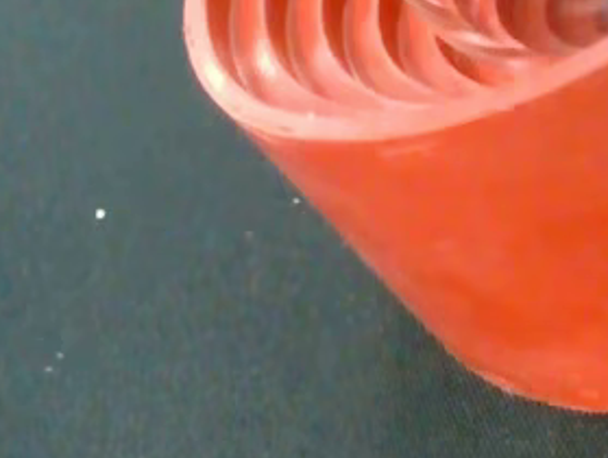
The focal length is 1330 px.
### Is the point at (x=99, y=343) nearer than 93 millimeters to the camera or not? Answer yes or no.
no

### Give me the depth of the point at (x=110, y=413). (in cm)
Around 20.6 centimeters.

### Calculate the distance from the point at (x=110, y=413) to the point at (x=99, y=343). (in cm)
1.7 centimeters

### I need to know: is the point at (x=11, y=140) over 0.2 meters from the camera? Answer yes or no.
yes

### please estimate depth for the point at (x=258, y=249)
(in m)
Roughly 0.210 meters from the viewpoint.

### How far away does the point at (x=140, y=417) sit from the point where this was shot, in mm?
It's 200 millimeters away.

